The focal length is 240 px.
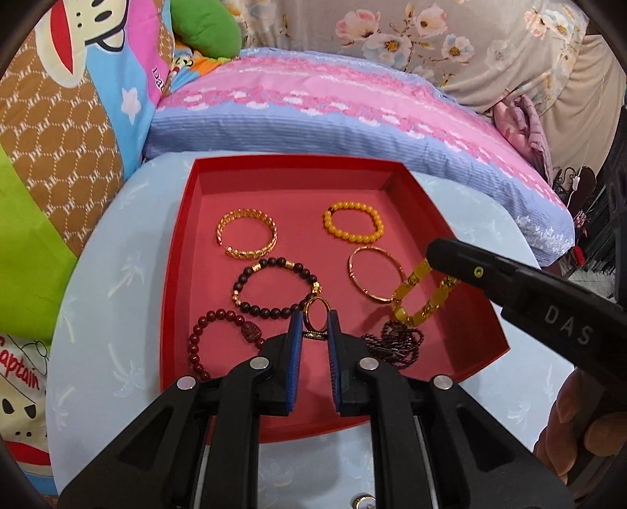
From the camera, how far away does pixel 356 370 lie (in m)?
0.075

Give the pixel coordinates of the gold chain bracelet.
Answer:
(247, 233)

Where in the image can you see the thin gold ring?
[316,313]

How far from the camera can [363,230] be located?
25.1 cm

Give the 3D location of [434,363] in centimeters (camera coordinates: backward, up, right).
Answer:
(-17.3, -9.3, 10.4)

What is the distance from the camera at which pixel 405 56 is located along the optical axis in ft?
2.497

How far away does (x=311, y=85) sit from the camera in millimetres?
462

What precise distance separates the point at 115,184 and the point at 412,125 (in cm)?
52.8

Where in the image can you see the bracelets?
(274, 288)

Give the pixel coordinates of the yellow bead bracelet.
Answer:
(421, 298)

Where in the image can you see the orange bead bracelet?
(353,222)

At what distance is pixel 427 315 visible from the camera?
0.161 metres

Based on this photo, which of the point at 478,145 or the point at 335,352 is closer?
the point at 335,352

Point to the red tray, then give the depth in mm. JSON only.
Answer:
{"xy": [176, 251], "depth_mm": 155}

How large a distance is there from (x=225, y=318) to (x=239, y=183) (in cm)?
14.8

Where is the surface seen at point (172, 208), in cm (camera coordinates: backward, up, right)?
(-23.1, 5.0, -15.6)

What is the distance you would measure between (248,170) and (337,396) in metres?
0.228

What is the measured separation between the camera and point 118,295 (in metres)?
0.161

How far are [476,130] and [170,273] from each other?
0.934 meters

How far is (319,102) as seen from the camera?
1.289ft

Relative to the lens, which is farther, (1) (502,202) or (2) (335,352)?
(1) (502,202)

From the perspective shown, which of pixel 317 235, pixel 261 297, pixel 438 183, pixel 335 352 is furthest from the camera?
pixel 438 183

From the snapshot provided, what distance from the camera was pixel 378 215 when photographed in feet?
0.855
